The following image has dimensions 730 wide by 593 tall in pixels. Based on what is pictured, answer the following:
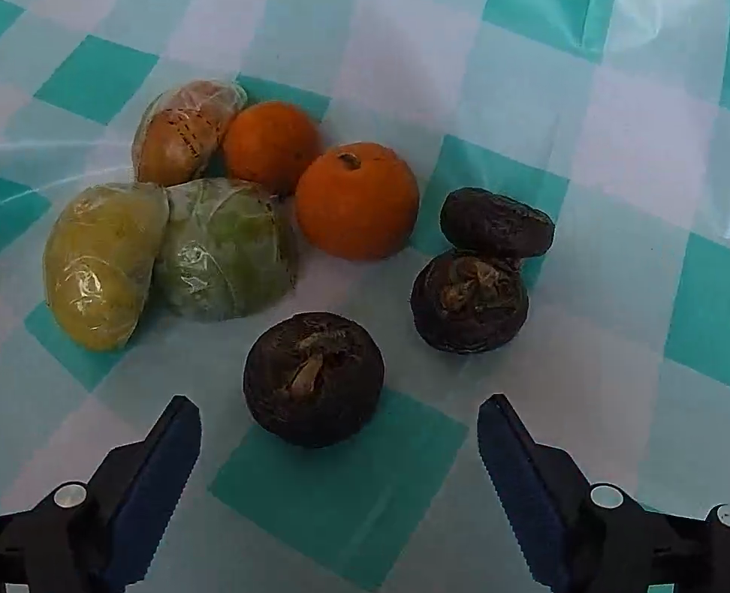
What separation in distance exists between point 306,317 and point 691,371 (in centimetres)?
14.0

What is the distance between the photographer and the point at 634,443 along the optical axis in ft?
0.41

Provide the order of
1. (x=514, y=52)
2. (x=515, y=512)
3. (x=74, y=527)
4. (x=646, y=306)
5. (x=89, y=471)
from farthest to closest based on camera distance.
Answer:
(x=514, y=52) → (x=646, y=306) → (x=89, y=471) → (x=515, y=512) → (x=74, y=527)

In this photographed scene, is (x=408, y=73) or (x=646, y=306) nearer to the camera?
(x=646, y=306)

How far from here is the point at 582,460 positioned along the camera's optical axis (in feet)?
0.41

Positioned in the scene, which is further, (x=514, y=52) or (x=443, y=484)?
(x=514, y=52)

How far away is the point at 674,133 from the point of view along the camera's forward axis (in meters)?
0.16

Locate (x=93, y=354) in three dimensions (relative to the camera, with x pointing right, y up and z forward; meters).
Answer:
(-0.100, -0.022, 0.150)

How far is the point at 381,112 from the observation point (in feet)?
0.64

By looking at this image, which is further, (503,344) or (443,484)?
(503,344)

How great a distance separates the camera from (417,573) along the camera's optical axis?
4.23 inches

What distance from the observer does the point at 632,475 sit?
0.12m

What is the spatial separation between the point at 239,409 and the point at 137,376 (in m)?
0.04

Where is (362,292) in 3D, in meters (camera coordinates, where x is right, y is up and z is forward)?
(-0.001, 0.001, 0.166)

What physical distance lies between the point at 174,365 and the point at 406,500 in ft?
0.29

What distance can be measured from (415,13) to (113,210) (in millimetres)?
152

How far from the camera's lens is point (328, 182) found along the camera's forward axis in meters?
0.16

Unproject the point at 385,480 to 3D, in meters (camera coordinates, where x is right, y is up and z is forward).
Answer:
(0.006, -0.052, 0.124)

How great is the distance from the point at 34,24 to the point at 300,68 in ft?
0.61

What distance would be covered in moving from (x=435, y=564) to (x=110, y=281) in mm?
126

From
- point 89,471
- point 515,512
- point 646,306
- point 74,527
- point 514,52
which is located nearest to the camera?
point 74,527

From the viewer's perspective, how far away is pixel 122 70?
0.22 m

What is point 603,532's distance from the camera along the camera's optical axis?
65 mm
